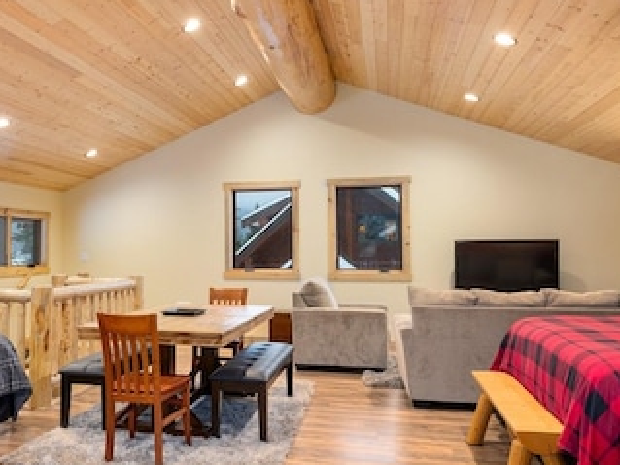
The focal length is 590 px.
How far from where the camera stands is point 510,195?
7599 mm

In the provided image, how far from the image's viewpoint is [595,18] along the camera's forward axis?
374cm

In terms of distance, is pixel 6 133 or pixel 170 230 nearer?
pixel 6 133

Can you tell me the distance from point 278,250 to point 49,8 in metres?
4.78

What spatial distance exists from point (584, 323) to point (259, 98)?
5358 millimetres

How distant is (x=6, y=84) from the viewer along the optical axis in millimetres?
4572

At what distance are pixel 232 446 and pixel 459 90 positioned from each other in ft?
14.6

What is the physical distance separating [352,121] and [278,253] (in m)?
2.02

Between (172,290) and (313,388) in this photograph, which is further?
(172,290)

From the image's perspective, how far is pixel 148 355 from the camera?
3423mm

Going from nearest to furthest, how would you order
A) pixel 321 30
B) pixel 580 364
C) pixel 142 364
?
pixel 580 364 → pixel 142 364 → pixel 321 30

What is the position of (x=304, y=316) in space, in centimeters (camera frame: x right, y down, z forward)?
(-9, 84, 597)

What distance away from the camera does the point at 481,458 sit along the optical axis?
3690mm

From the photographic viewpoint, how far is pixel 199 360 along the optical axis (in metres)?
4.58

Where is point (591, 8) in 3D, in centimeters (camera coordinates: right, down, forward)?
(162, -131, 362)

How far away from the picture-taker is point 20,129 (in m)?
5.52

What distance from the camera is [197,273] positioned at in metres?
8.02

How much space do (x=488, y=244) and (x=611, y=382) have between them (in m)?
5.05

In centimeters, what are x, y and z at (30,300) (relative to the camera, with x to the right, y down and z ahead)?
(-225, 55, 449)

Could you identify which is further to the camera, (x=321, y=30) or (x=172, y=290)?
(x=172, y=290)

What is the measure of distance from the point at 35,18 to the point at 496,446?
165 inches

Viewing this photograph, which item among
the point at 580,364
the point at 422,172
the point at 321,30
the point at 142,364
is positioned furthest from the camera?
the point at 422,172

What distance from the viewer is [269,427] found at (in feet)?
13.2
